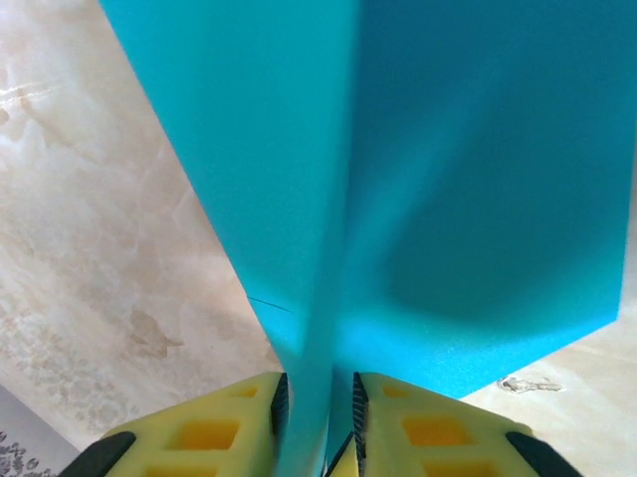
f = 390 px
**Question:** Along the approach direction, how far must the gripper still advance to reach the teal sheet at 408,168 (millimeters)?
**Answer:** about 8 mm

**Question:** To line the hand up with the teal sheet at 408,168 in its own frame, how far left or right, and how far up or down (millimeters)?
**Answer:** right: 17 mm; up: 52 mm

